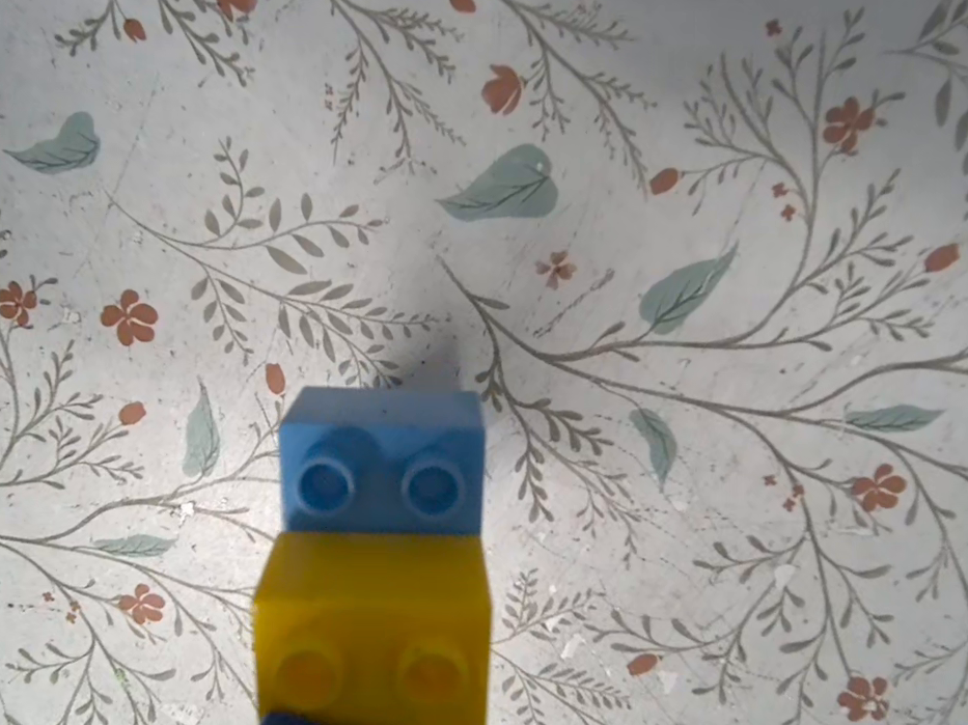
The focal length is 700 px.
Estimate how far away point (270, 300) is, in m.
0.216
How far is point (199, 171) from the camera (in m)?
0.206
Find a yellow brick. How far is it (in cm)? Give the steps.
Pixel: (366, 605)
Edge pixels: (255, 641), (488, 649)
Apparent size = √((488 - 255)² + (649 - 641)²) = 233 px
Real size ≈ 3.0 cm
Distance from the camera = focal length × real size / apparent size = 700 × 3.0 / 233 = 9.0 cm
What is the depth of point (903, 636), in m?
0.241
